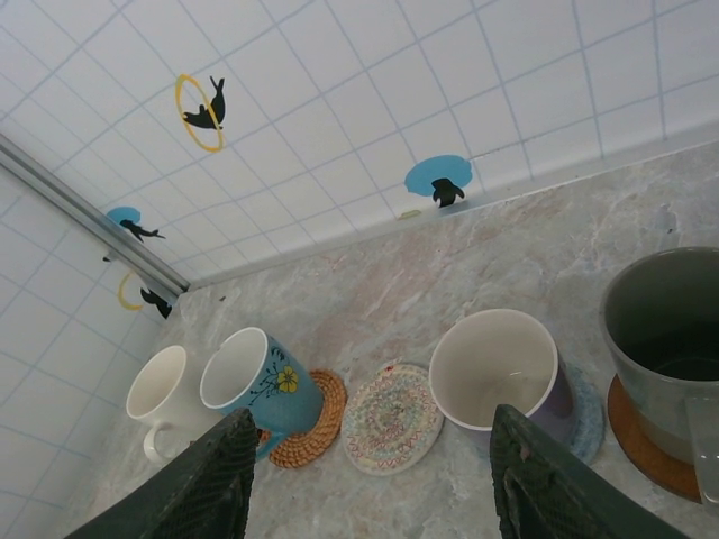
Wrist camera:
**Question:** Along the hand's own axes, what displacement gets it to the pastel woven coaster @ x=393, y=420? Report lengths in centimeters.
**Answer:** right 2.2cm, then down 22.6cm, then forward 23.0cm

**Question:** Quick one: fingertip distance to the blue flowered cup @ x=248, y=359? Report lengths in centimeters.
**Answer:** approx. 37.6cm

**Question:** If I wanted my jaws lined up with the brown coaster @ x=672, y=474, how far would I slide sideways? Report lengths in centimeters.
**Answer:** right 18.5cm

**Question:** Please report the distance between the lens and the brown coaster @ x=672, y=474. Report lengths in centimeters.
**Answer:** approx. 26.5cm

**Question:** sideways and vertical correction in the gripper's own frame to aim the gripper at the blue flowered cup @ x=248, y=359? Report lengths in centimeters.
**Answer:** left 12.3cm, then down 20.5cm

